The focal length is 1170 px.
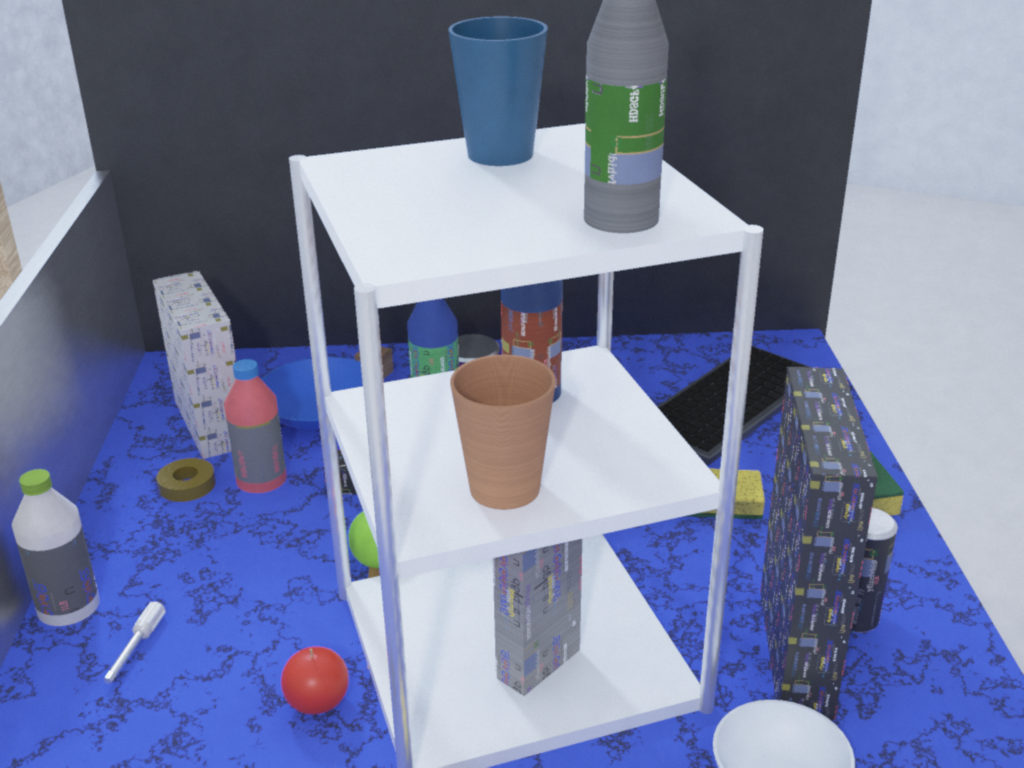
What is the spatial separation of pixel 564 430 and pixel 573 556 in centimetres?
12.6

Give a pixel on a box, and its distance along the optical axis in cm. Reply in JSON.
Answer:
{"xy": [197, 357], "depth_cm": 149.8}

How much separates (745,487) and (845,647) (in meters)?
0.362

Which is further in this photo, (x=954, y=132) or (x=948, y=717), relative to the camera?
(x=954, y=132)

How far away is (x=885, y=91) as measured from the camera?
4118 mm

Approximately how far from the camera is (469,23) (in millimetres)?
1036

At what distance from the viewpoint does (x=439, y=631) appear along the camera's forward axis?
125.0 centimetres

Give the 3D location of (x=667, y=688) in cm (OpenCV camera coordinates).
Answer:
(15.6, 30.5, 117.4)

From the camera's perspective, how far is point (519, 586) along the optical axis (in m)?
1.099

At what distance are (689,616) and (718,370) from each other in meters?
0.524

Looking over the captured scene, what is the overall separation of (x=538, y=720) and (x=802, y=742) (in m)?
0.253

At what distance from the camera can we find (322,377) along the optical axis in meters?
1.175

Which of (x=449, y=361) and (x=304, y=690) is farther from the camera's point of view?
(x=449, y=361)

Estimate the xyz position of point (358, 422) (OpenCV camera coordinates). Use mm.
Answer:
(-150, 38, 1144)

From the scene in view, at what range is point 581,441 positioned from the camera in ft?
3.642

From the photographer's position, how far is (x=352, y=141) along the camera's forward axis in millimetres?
1676

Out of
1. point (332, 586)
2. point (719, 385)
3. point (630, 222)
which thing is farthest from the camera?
point (719, 385)

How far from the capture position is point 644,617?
1.265 metres
